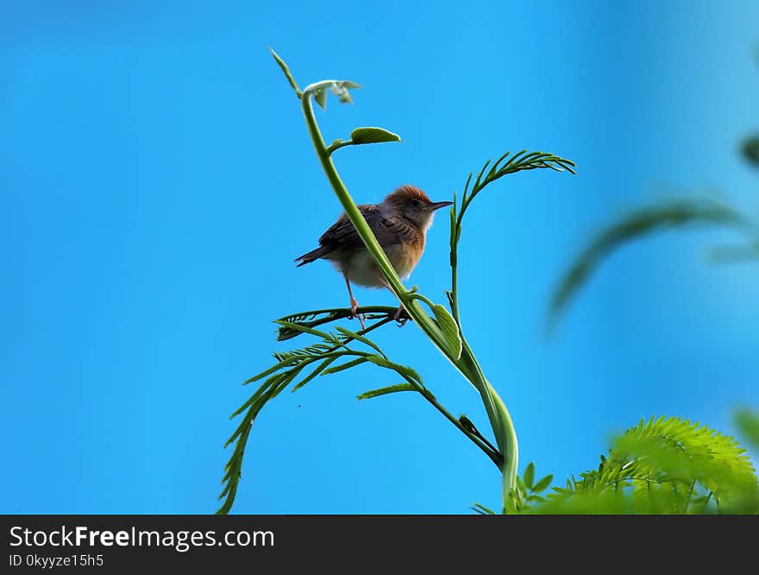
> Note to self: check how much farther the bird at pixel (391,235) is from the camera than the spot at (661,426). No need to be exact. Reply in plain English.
Something like 9 in.
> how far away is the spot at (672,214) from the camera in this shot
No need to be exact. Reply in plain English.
Estimated at 12 in.
